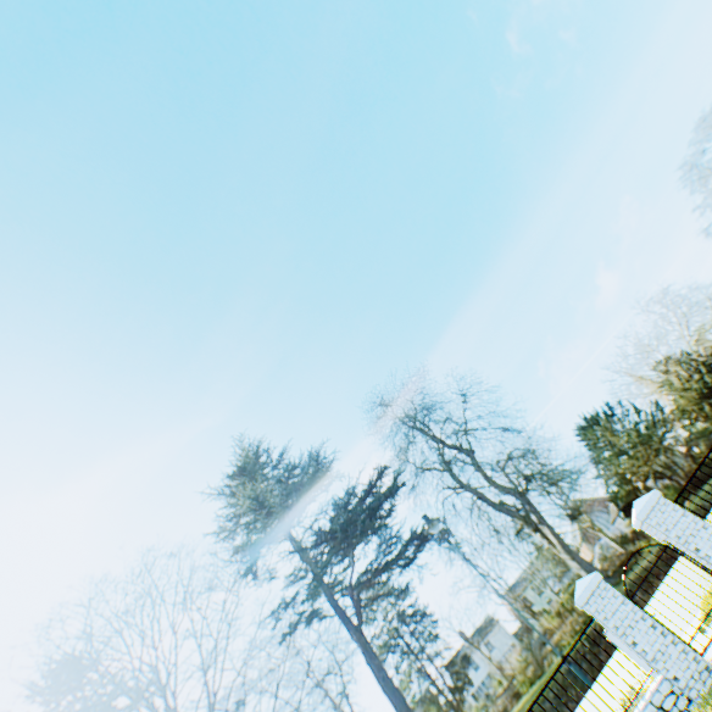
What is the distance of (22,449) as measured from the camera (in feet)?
185

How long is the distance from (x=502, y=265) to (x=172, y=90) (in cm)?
5689

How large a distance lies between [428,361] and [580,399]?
81.3ft

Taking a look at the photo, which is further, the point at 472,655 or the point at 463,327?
the point at 463,327

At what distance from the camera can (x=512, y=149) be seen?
197ft

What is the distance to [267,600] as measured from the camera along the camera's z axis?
5914cm

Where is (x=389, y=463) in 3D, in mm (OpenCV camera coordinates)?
(5896, 18768, 66977)

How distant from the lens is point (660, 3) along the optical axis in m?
47.0

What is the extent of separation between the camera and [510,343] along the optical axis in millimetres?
64984

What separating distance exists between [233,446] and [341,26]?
6648 centimetres

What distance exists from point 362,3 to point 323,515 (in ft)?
253

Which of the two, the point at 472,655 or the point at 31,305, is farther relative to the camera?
the point at 31,305

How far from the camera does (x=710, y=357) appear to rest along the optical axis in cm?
5110

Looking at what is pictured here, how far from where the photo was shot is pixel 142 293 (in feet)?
212

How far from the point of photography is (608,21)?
49.7 m

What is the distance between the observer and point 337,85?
6118 centimetres

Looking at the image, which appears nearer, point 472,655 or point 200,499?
point 472,655

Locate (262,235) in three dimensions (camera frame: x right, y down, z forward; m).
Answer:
(-15.99, -20.64, 68.49)

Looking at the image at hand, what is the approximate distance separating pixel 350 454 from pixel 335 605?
2302 cm

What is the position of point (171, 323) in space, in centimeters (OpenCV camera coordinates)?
(-3074, -530, 6647)

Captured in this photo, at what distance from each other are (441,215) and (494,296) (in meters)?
16.4
